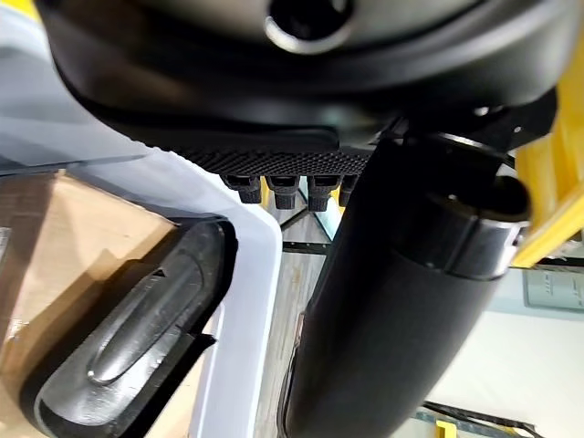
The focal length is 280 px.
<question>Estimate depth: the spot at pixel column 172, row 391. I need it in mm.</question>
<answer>302</answer>
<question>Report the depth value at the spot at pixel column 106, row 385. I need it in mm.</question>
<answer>253</answer>
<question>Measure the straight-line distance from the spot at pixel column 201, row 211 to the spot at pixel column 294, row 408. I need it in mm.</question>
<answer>323</answer>
